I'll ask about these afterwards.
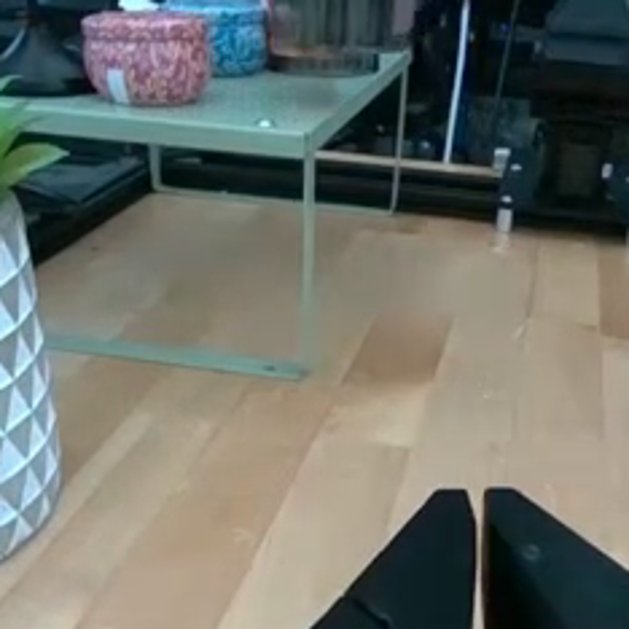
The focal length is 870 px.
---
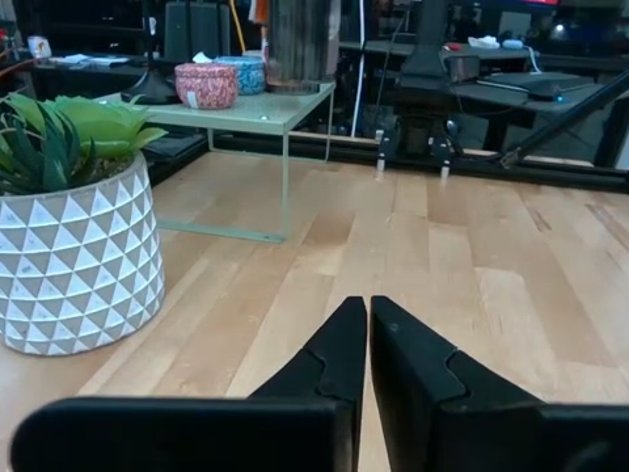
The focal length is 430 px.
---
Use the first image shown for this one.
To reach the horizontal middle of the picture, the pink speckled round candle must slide right.
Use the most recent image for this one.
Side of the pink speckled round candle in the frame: left.
